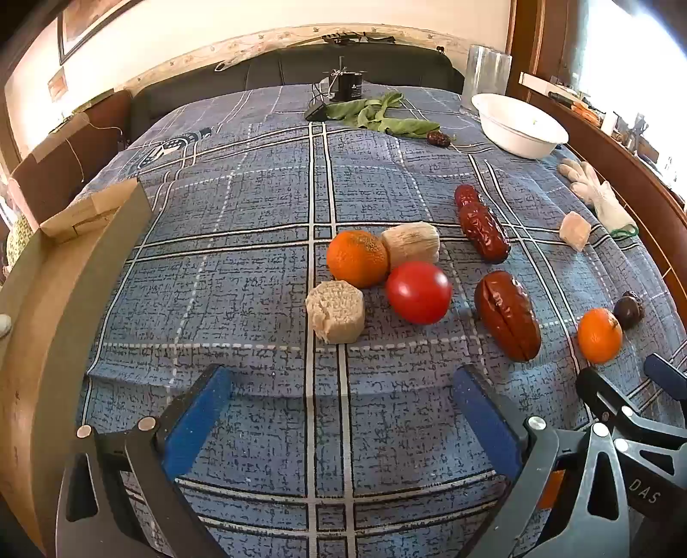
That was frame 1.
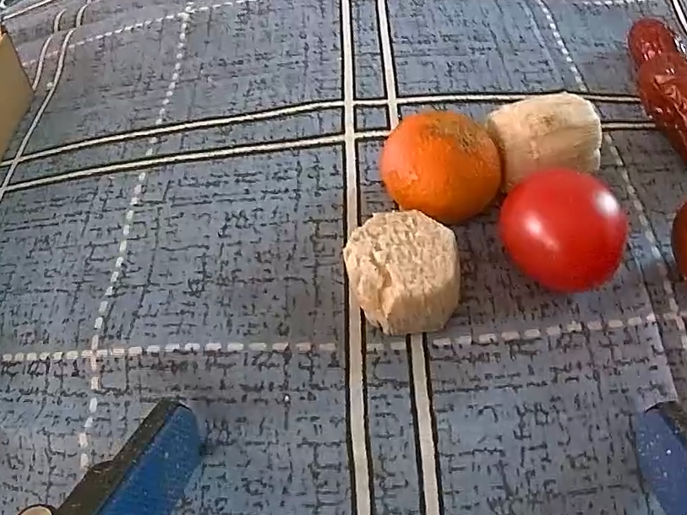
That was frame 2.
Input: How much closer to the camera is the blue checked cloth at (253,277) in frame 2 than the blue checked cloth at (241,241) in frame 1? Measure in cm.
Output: 3.1
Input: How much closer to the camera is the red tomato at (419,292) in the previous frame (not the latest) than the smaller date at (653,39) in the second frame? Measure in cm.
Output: 6.1
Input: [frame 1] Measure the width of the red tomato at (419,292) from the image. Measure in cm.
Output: 3.1
